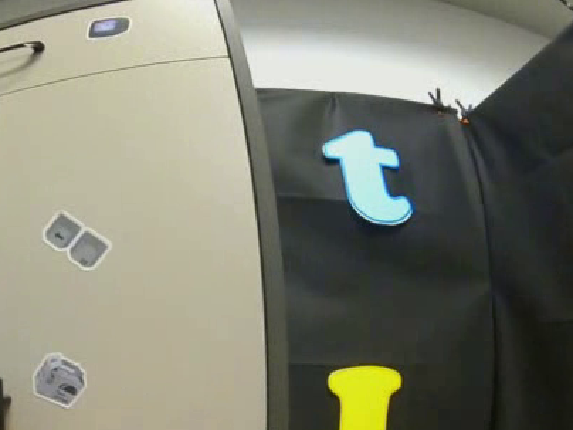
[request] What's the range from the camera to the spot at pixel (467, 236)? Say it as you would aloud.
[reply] One hundred nine centimetres.
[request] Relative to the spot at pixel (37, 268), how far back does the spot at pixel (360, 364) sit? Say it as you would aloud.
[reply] Fifty-eight centimetres.
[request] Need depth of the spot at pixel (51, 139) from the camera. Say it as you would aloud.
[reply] Thirty-eight centimetres.
